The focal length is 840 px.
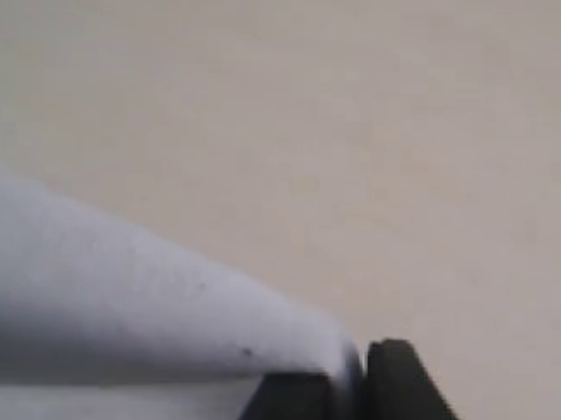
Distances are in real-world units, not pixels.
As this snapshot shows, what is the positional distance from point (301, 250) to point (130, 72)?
0.435ft

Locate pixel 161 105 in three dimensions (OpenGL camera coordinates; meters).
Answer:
(-0.063, 0.056, -0.453)

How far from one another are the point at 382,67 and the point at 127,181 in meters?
0.16

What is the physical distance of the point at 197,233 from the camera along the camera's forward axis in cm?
43.5

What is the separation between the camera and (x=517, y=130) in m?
0.47

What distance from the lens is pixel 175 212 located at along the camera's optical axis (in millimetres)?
437

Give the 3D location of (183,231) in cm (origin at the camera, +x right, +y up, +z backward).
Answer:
(-4.9, -1.1, -43.5)

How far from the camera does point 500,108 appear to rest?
47.4 cm

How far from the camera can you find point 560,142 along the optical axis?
1.544ft

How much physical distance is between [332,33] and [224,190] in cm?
11.4

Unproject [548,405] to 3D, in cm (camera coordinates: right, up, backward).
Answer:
(13.6, -9.9, -42.5)

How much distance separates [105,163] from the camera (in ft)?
1.44

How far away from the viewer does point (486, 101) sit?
1.557 ft

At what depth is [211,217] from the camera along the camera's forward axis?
438 millimetres

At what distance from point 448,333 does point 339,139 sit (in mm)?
119

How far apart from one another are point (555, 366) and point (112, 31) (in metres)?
0.29

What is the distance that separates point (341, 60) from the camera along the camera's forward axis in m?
0.47

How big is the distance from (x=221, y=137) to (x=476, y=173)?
0.14 m
